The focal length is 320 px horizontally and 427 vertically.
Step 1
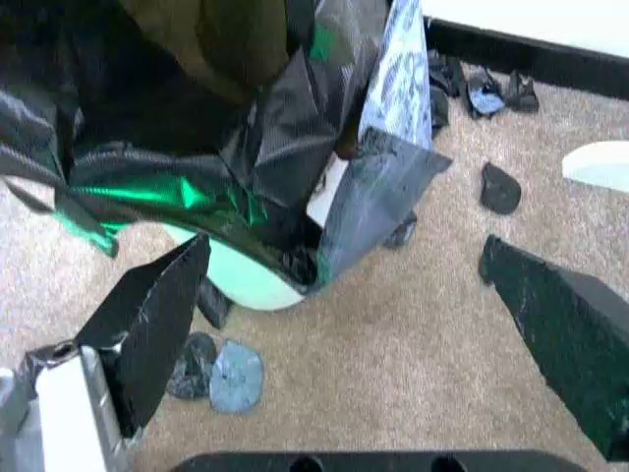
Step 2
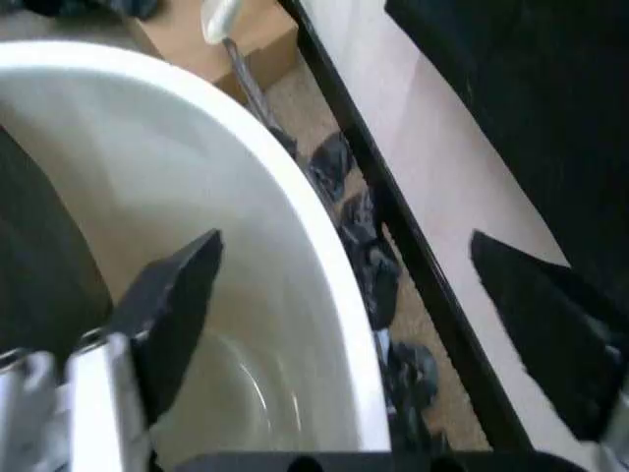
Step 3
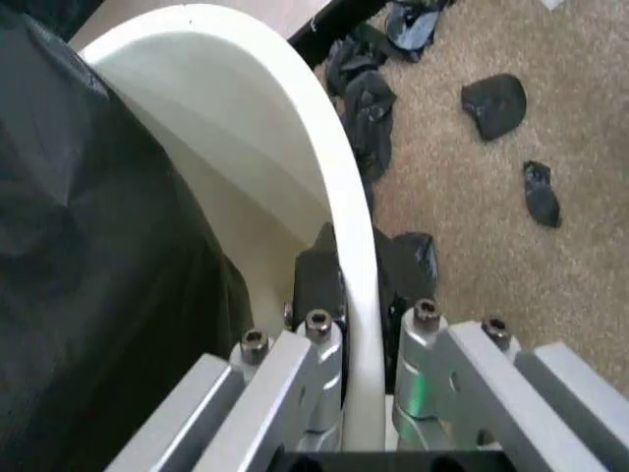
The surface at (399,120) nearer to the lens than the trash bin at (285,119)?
Nope
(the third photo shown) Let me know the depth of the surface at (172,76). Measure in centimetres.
16.8
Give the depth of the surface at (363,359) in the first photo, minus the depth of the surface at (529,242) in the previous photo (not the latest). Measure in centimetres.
12.9
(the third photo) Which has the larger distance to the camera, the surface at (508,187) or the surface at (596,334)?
surface at (508,187)
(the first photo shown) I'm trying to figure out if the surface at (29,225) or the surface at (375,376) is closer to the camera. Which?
surface at (375,376)
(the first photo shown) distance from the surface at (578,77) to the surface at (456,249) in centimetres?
31.9
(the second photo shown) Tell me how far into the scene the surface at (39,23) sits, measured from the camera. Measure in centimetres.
47.3
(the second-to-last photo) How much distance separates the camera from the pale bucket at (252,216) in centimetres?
15.4
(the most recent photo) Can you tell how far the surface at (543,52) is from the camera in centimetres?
34.7
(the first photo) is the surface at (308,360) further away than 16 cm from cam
Yep
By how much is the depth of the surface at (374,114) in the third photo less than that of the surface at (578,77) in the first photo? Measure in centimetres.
11.1
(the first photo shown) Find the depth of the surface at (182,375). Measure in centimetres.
38.0
